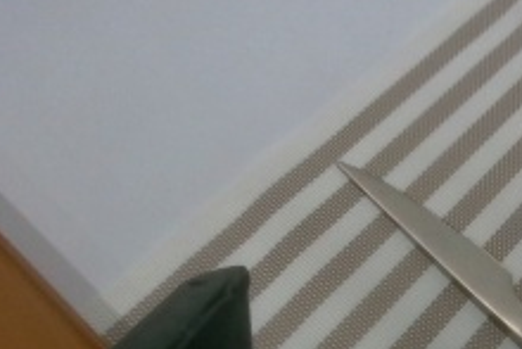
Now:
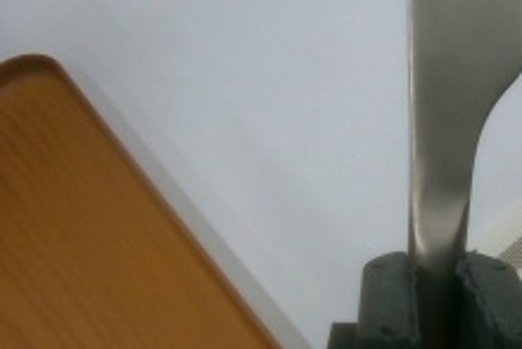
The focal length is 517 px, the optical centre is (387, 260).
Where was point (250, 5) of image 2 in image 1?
out of view
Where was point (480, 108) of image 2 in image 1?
moved
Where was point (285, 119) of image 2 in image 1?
[58, 51]
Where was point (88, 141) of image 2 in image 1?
out of view
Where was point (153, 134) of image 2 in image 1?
out of view
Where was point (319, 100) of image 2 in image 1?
[98, 31]
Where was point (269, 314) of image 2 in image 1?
[41, 257]
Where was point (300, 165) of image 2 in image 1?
[76, 99]
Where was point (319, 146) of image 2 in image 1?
[98, 79]
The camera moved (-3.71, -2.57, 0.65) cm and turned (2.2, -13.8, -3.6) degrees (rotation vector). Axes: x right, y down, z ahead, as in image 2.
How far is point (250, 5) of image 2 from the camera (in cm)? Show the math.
Match in image 1: out of view, so can't triangulate
Depth by eye ≈ 33.5 cm
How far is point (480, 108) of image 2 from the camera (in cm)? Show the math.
Match in image 1: it moved, so can't triangulate
Depth by eye ≈ 8.2 cm
